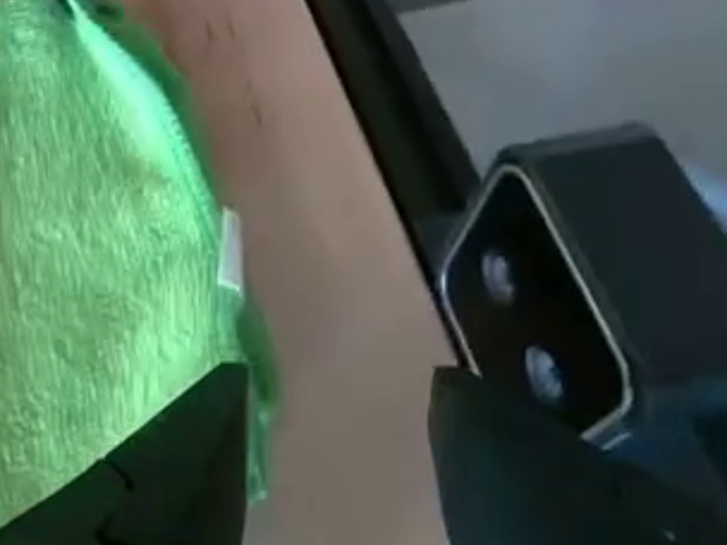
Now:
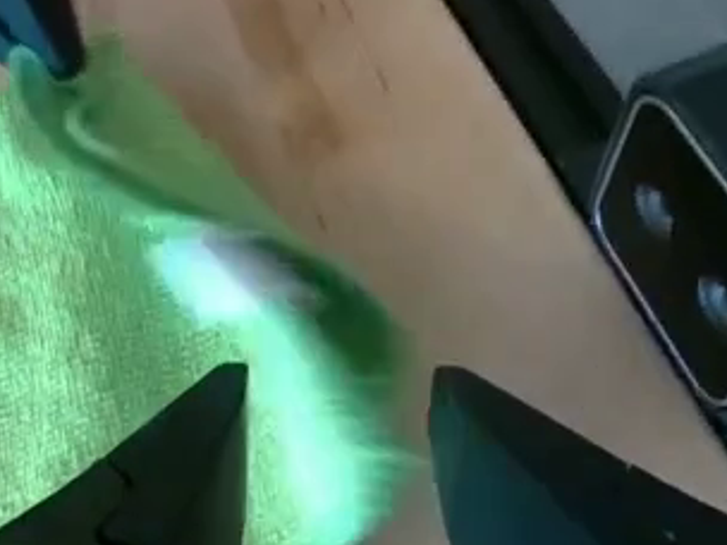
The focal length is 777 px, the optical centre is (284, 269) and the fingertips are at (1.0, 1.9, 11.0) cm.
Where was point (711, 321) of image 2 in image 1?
[534, 387]
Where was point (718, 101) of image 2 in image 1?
[571, 182]
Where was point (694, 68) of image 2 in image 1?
[553, 147]
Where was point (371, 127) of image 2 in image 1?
[242, 158]
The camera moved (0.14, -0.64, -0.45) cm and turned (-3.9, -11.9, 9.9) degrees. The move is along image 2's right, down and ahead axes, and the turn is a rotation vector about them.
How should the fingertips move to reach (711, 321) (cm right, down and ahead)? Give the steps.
Same point in image 1: (534, 387)
Lens distortion: small
Corrected for the turn = (534, 387) rotated by (3.9, 11.9, -9.9) degrees = (739, 279)
Disparity in y = 279 - 321 = -42 px
Pixels from centre = 279 - 269 = 10 px
Depth = (focal length * move down - pixels from centre * move ahead) / disparity = (777 * (-0.64) - 10 * (-0.45)) / (-42) = (-497.28 - (-4.5)) / (-42) = -492.78 / (-42) = 11.7 cm
Right of the camera = (x - centre x) * depth / focal length = (711 - 284) * 11.7 / 777 = 6.4 cm
Down from the camera = (y - centre y) * depth / focal length = (321 - 269) * 11.7 / 777 = 0.8 cm
From the fingertips = (right, down, depth) - fingertips = (6.4, 0.8, 11.7) - (1.0, 1.9, 11.0) = (5.4, -1.1, 0.7) cm
Would the fingertips close on that exact spot? no
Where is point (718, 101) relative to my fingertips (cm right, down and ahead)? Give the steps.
Same point in image 1: (571, 182)
Lens distortion: small
Corrected for the turn = (571, 182) rotated by (3.9, 11.9, -9.9) degrees = (750, 47)
Disparity in y = 47 - 101 = -54 px
Pixels from centre = 47 - 269 = -222 px
Depth = (focal length * move down - pixels from centre * move ahead) / disparity = (777 * (-0.64) - (-222) * (-0.45)) / (-54) = (-497.28 - 99.9) / (-54) = -597.18 / (-54) = 11.1 cm
Right of the camera = (x - centre x) * depth / focal length = (718 - 284) * 11.1 / 777 = 6.2 cm
Down from the camera = (y - centre y) * depth / focal length = (101 - 269) * 11.1 / 777 = -2.4 cm
From the fingertips = (right, down, depth) - fingertips = (6.2, -2.4, 11.1) - (1.0, 1.9, 11.0) = (5.2, -4.3, 0.1) cm
Would the fingertips close on that exact spot? no
